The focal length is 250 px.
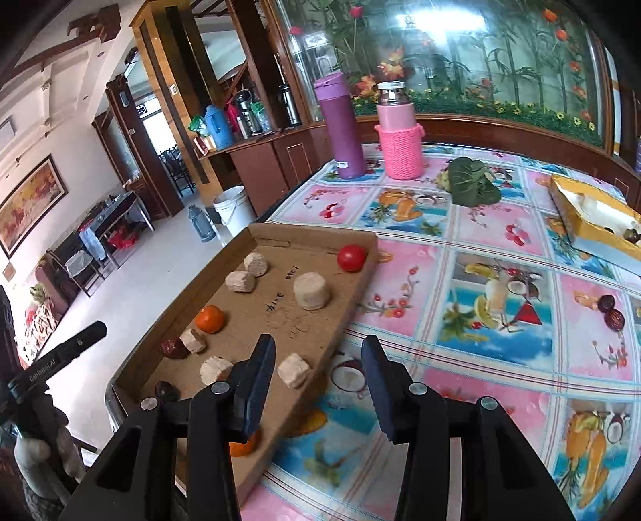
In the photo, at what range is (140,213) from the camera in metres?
2.996

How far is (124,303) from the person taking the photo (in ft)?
6.222

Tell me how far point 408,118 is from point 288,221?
281 mm

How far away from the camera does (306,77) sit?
111.3cm

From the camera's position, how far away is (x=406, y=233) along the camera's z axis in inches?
12.15

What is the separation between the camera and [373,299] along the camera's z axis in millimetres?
249

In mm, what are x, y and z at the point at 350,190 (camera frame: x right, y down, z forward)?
(62, -160, 439)

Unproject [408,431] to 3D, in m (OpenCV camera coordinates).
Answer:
(0.028, 0.048, 0.061)

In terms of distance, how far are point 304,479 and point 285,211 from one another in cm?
40.7

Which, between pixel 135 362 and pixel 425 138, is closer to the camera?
pixel 135 362

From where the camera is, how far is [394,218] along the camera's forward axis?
33.8cm

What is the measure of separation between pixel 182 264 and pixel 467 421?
2.342 metres

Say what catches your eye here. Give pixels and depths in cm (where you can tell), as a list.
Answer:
- purple flask [341, 128]: 41.2 cm
- knit sleeve [401, 138]: 36.1 cm
- yellow box [591, 228]
- green leafy vegetable [473, 180]: 30.9 cm
- red tomato [351, 257]: 26.8 cm
- shallow cardboard tray [329, 241]: 30.0 cm

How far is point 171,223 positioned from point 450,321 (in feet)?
11.947

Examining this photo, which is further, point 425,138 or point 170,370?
point 425,138

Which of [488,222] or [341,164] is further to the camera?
[341,164]

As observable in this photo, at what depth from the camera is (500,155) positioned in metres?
0.383

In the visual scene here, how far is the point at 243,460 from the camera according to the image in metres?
0.155
